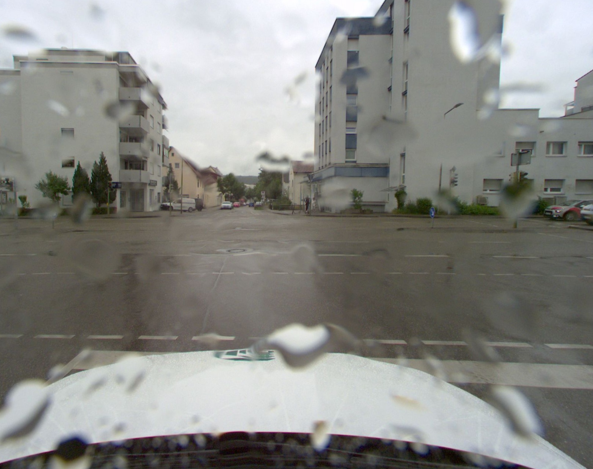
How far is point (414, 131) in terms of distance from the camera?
33.1 meters

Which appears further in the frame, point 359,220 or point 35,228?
point 359,220

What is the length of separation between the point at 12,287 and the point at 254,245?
346 inches

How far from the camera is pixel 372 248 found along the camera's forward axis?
48.3 feet

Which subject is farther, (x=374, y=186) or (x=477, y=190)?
(x=374, y=186)

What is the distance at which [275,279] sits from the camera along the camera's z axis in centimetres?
845

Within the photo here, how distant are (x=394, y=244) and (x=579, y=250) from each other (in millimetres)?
6285

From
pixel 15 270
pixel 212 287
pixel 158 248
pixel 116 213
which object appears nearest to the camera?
pixel 212 287

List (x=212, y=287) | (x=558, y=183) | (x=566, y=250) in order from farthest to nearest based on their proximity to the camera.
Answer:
1. (x=558, y=183)
2. (x=566, y=250)
3. (x=212, y=287)

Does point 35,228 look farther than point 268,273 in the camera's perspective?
Yes

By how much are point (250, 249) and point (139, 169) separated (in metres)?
29.6

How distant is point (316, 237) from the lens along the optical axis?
1747 centimetres

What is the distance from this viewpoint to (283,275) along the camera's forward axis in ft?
29.6

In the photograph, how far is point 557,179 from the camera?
3566 cm

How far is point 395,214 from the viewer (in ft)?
106

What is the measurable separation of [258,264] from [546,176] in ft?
112

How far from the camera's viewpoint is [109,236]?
17.2 m

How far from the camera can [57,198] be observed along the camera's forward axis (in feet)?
97.6

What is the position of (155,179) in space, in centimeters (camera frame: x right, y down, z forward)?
(-1745, -668, 4153)

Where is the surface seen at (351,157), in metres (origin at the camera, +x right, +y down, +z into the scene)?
(5.43, -7.97, 38.41)

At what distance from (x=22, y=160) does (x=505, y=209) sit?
150 feet

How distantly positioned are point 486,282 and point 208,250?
8.70m

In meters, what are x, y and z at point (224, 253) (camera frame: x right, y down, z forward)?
(-2.70, 0.66, 12.89)
